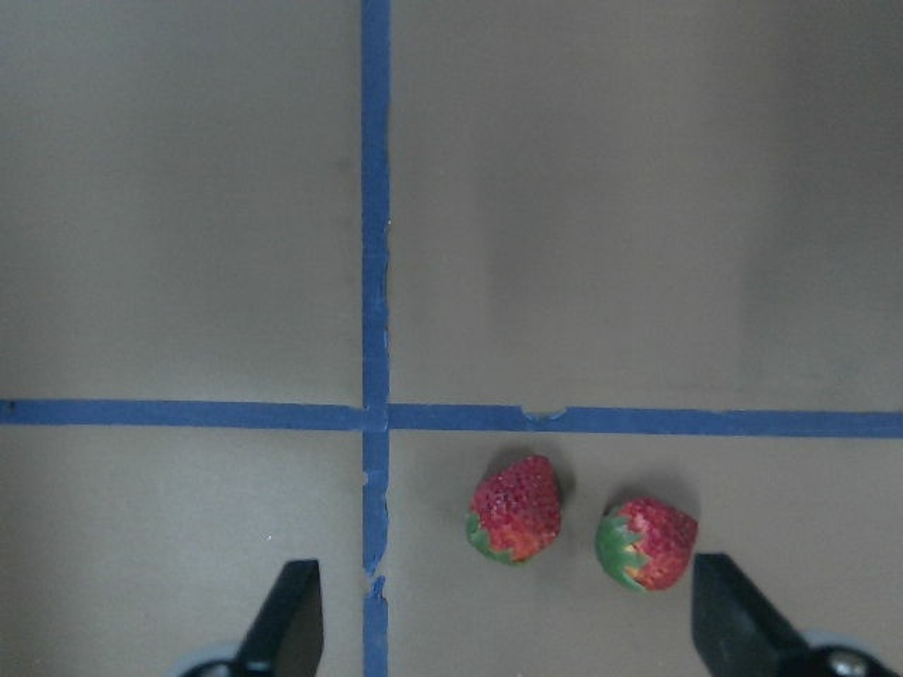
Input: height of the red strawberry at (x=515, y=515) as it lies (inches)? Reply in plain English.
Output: It stands 1.1 inches high.
